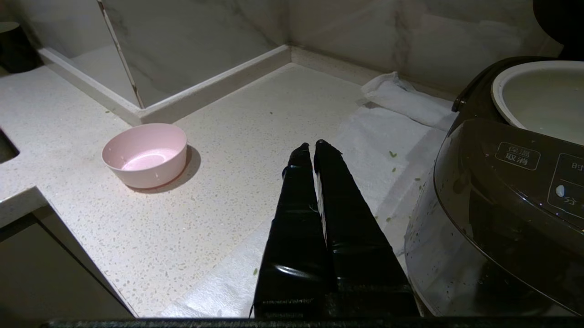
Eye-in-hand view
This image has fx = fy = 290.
What's the length of the vector from the spot at pixel x=247, y=76 to the rice cooker at x=497, y=201? A rough figure will do. -> 58 centimetres.
Give me the depth of the rice cooker at x=497, y=201. A rough figure will do. -> 16 centimetres.
From this vantage point, how far off is the spot at pixel x=247, y=76? A rough figure will do. -> 66 centimetres.
I need the actual distance from the spot at pixel x=150, y=121 to the spot at pixel x=453, y=159, not the on-screen one. A rough figure will do. -> 49 centimetres.
